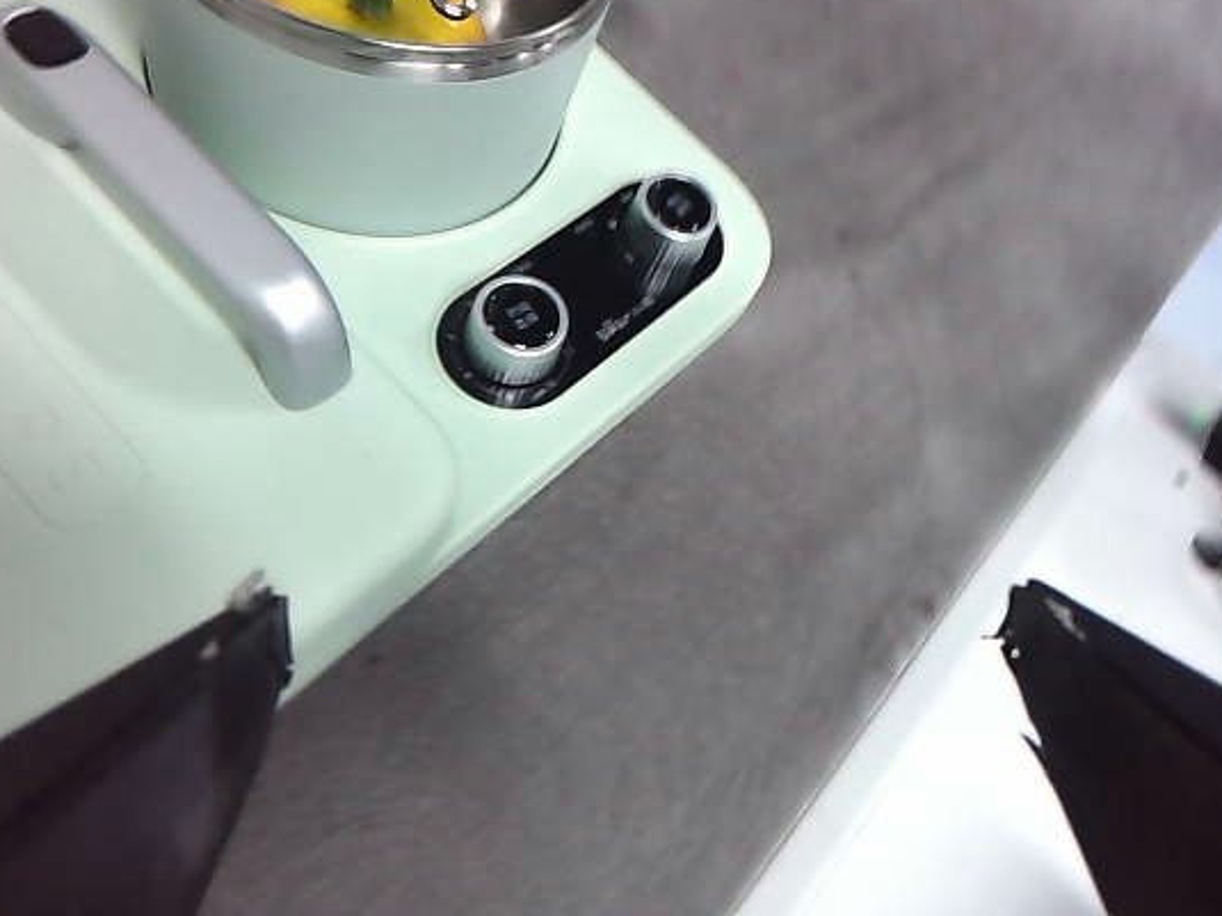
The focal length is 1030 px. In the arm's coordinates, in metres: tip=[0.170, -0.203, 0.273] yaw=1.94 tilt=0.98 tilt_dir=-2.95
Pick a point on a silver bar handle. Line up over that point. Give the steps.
Silver bar handle: pixel (177, 197)
Spot straight below the gripper: (445, 911)
Gap right in the image ~ -0.101 m
Gap up in the image ~ 0.151 m
Image right, in the arm's axes = (cos(yaw), sin(yaw)) = (cos(1.94), sin(1.94)) = (-0.361, 0.933)
Image up, in the arm's axes = (-sin(yaw), cos(yaw)) = (-0.933, -0.361)
Move = gap right * image right + gap up * image up = -0.101 * (-0.361, 0.933) + 0.151 * (-0.933, -0.361) = (-0.104, -0.149) m
Target = tip + move = (0.170, -0.203) + (-0.104, -0.149) = (0.066, -0.352) m
Length of the move = sqrt((-0.104)**2 + (-0.149)**2) = 0.182 m
Lined up already (within 0.02 m)? 0.182 >= 0.02, so no
